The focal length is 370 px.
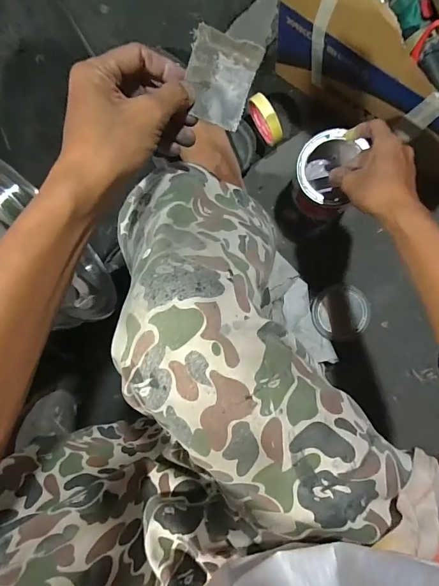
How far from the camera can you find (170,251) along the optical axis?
9.61 inches

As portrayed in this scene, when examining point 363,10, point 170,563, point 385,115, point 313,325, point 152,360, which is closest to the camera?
point 152,360

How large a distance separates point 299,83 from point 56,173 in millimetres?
548

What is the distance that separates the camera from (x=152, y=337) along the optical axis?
0.709 ft

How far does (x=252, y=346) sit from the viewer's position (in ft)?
0.745

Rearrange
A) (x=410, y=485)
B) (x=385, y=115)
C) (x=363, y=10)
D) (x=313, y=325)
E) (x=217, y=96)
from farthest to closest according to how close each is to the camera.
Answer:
(x=313, y=325)
(x=385, y=115)
(x=363, y=10)
(x=217, y=96)
(x=410, y=485)

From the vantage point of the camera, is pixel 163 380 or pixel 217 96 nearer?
pixel 163 380

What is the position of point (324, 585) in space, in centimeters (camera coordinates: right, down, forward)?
(6.2, 17.3, 22.0)

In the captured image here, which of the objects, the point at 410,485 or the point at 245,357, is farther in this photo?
the point at 410,485

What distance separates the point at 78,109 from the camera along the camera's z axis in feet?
0.806

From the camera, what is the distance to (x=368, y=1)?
1.369ft

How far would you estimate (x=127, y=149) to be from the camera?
0.240m

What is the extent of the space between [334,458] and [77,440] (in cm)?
34.3

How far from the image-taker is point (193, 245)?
0.258 m

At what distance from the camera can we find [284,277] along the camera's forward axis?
0.633m

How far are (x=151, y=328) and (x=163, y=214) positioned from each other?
101 millimetres

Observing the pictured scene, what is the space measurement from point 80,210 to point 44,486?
0.302 metres

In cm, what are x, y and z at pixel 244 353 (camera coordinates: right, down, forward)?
(1.5, 3.6, 22.3)

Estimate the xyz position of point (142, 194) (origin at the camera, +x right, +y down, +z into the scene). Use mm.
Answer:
(-69, -89, 336)

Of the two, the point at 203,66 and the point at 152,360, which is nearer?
the point at 152,360

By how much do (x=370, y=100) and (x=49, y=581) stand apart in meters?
0.667

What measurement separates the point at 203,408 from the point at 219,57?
0.264 meters

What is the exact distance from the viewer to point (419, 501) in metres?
0.276
